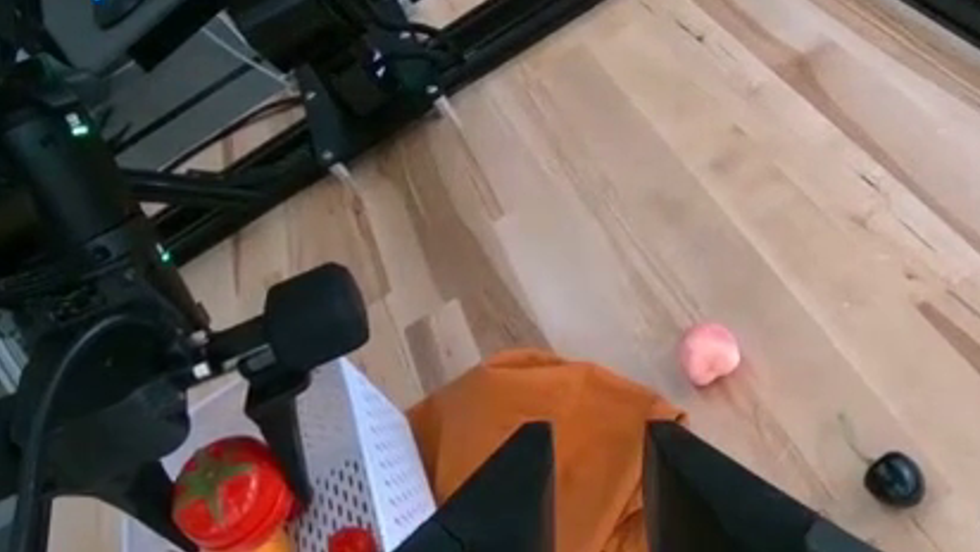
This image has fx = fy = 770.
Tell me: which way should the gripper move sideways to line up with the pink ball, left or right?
right
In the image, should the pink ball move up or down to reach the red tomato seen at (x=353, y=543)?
down
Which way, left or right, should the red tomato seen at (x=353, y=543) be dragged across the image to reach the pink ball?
right
